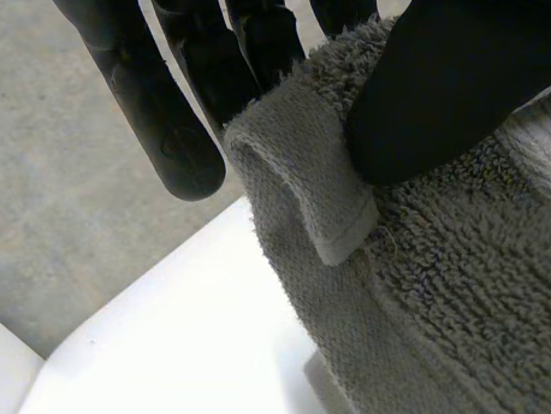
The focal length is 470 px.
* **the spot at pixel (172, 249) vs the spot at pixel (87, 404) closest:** the spot at pixel (87, 404)
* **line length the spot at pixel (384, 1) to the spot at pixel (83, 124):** 378 millimeters
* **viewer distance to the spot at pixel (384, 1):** 560 millimeters
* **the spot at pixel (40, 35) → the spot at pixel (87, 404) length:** 367 millimeters
